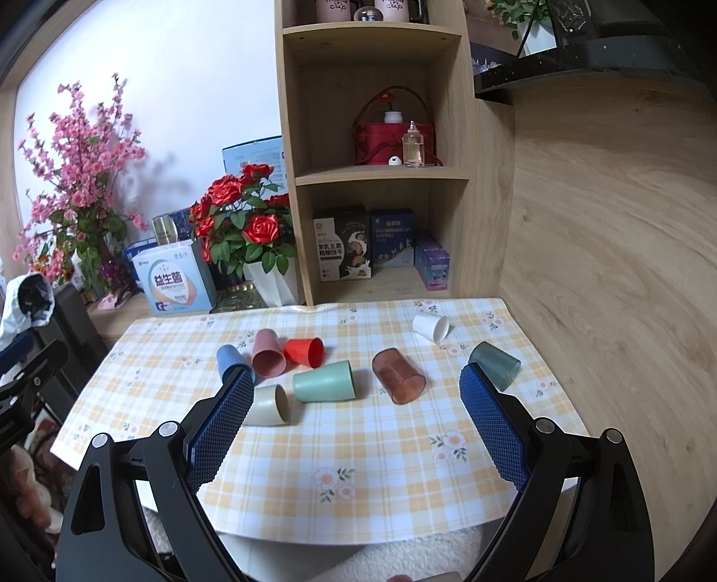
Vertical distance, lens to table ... 16.5 inches.
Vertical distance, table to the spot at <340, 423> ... 0.0 inches.
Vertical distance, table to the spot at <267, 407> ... 2.4 inches.
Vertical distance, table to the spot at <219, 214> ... 12.2 inches.
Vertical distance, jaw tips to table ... 12.6 inches.
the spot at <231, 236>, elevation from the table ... 9.9 inches.
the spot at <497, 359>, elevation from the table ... 2.3 inches.
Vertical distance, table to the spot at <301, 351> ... 2.0 inches.
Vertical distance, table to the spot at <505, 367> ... 2.2 inches.
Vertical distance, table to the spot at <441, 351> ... 0.0 inches.
